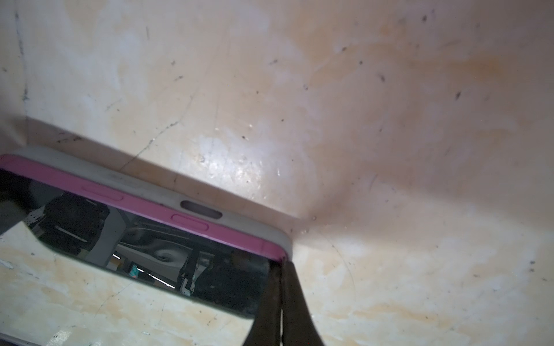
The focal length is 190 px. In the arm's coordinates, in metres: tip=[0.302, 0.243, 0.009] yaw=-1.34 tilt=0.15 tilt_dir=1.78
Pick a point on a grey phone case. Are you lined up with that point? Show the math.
Grey phone case: at (142, 185)
Where the gripper would land: (282, 251)
Offset right in the image ≈ -0.069 m
Offset up in the image ≈ 0.037 m
Image right, in the arm's axes = (cos(yaw), sin(yaw)) = (cos(-1.34), sin(-1.34)) = (0.229, -0.973)
Image up, in the arm's axes = (-sin(yaw), cos(yaw)) = (0.973, 0.229)
Move = offset right × image right + offset up × image up = -0.069 × (0.229, -0.973) + 0.037 × (0.973, 0.229) = (0.020, 0.076) m
Goal = tip + move = (0.302, 0.243) + (0.020, 0.076) = (0.322, 0.319) m
Distance to move = √(0.020² + 0.076²) = 0.079 m
Lined up (within 0.02 m)? 0.079 ≥ 0.02, so no
